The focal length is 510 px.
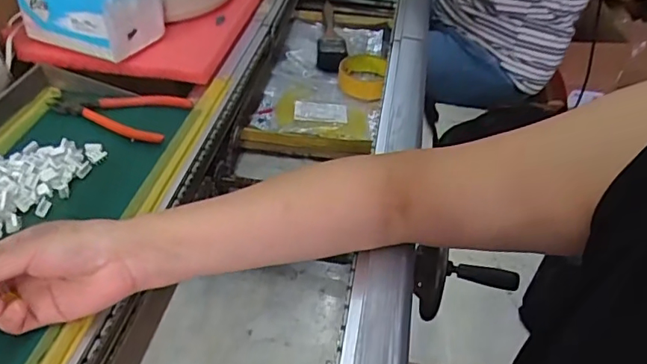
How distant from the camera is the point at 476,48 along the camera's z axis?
0.946 m

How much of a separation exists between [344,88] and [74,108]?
0.364 meters

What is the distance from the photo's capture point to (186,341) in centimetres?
49.0

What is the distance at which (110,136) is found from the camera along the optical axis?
0.528 m

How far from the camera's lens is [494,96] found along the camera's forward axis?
986 millimetres

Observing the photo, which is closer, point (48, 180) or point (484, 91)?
point (48, 180)

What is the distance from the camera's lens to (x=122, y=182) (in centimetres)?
50.6

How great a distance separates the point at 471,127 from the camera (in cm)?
90.9

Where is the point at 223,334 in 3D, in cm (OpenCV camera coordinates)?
(-9.8, 14.9, 50.0)

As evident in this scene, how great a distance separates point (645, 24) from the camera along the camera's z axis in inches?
57.18

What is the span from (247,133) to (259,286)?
0.230 meters

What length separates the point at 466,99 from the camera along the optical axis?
3.169ft

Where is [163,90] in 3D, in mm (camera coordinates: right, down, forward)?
(-184, -105, 592)

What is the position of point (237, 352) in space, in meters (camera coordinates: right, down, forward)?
(-0.081, 0.162, 0.488)

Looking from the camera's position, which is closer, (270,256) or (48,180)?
(270,256)

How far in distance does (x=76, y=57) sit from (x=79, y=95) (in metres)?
0.046

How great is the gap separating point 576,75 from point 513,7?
61.6 cm

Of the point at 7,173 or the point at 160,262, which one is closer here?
the point at 160,262

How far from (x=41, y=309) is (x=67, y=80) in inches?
12.00

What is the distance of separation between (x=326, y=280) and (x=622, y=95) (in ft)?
1.202

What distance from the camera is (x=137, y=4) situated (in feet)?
1.879

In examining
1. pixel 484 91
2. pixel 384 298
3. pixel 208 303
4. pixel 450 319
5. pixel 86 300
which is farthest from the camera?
pixel 484 91

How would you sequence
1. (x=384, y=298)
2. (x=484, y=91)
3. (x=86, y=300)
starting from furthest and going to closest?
(x=484, y=91) → (x=384, y=298) → (x=86, y=300)
